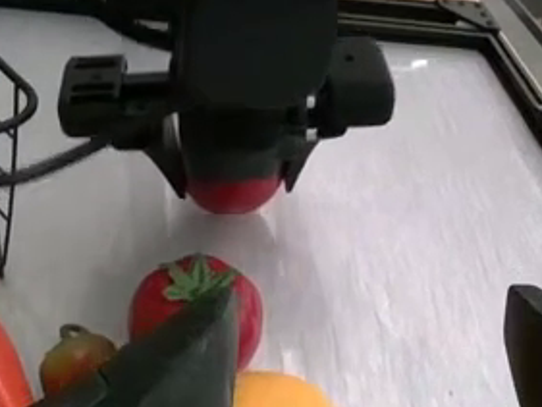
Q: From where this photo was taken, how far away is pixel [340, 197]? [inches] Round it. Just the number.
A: 19
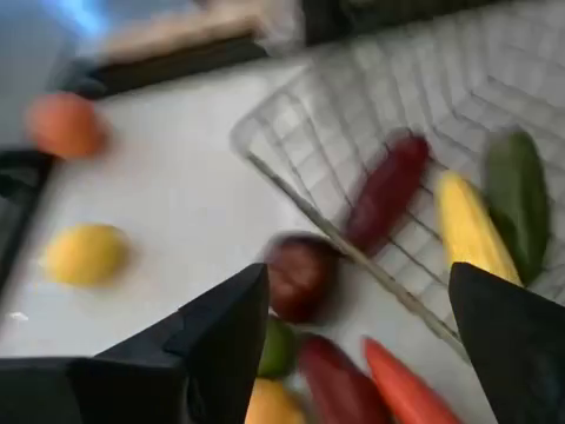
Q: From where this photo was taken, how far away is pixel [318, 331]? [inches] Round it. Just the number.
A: 12
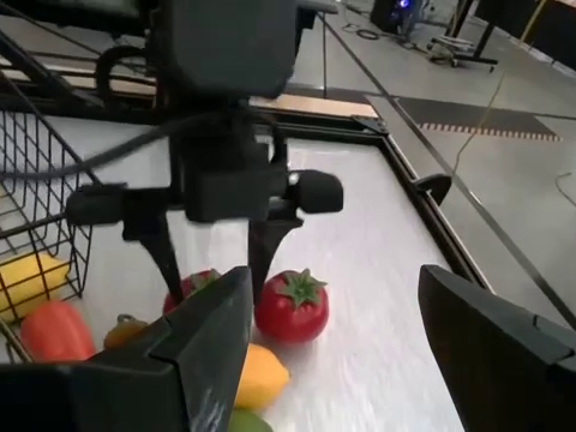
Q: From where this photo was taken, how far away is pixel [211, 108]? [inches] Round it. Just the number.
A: 10
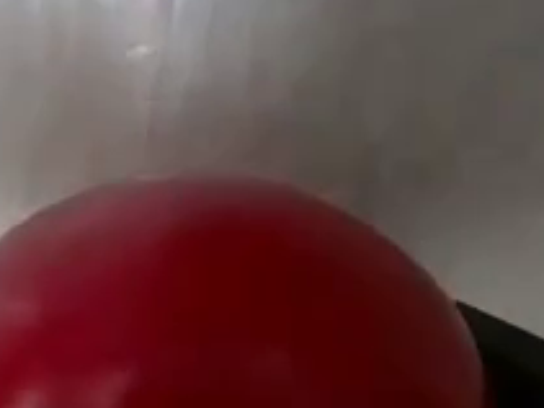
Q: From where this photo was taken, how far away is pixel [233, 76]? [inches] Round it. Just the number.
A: 5
